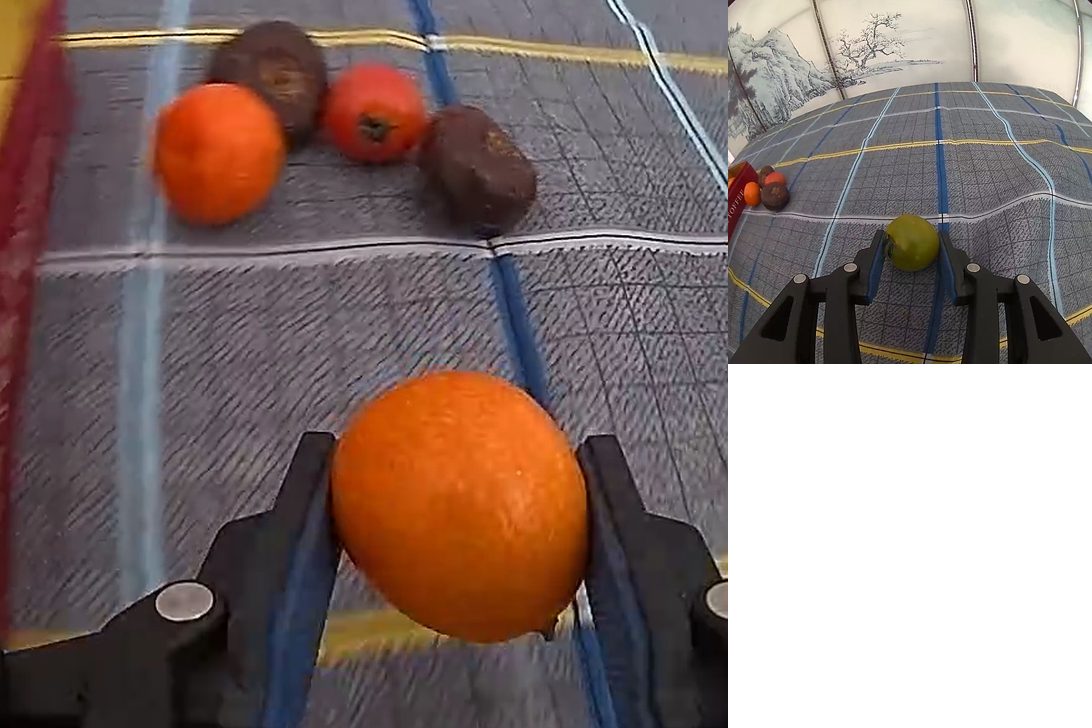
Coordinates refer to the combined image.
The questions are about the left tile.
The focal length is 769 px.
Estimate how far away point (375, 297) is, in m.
0.211
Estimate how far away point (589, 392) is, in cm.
20.4
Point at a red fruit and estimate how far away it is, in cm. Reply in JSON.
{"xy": [377, 113], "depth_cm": 22.9}
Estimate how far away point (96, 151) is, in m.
0.227
